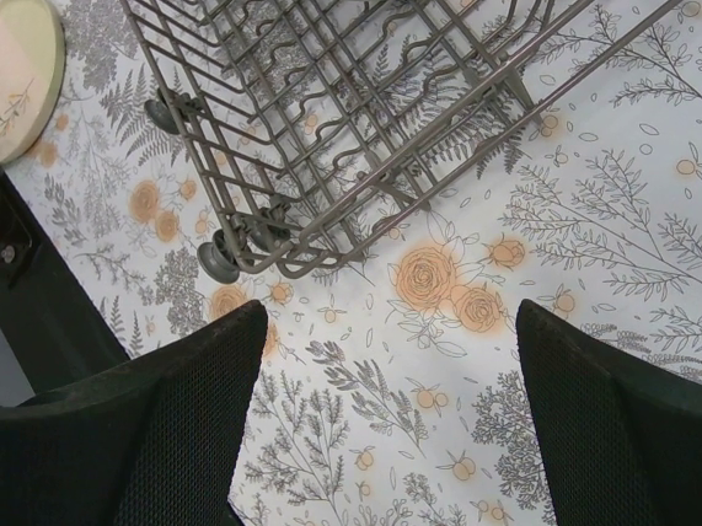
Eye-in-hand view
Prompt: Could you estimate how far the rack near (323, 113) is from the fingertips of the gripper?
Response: 25.4 centimeters

